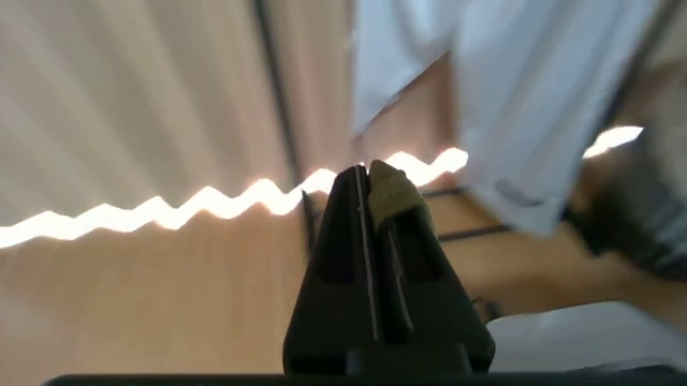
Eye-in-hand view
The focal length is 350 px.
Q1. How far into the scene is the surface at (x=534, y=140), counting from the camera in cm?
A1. Estimated at 66.3 centimeters.

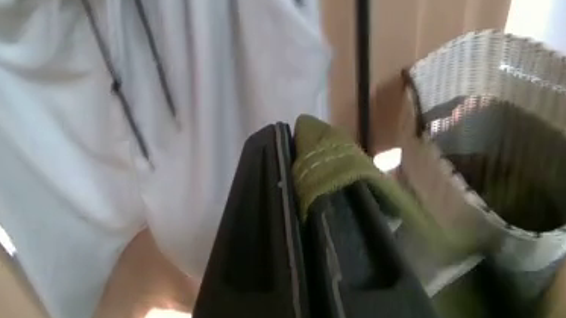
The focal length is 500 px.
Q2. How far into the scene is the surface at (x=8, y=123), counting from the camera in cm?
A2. Estimated at 59.8 centimeters.

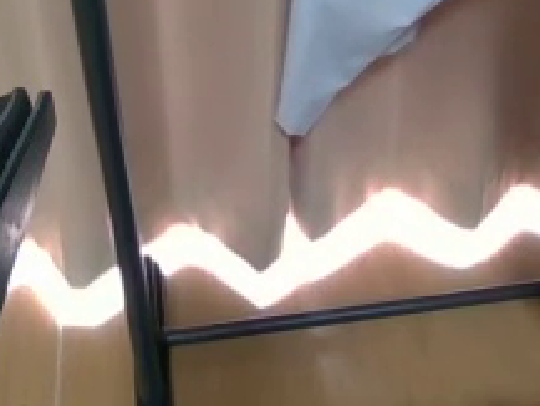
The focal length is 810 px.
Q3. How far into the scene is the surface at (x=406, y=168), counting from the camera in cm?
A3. Estimated at 92.8 centimeters.

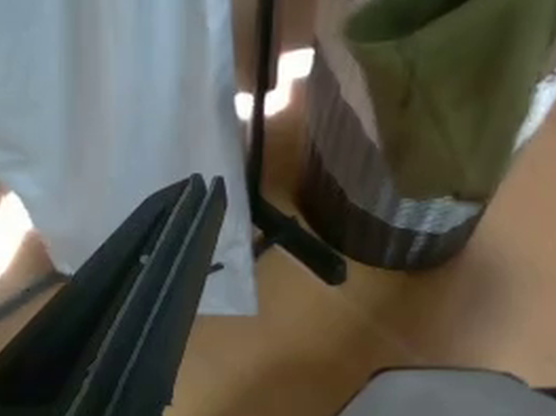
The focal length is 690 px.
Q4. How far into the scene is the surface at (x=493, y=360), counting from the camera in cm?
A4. Estimated at 102.5 centimeters.

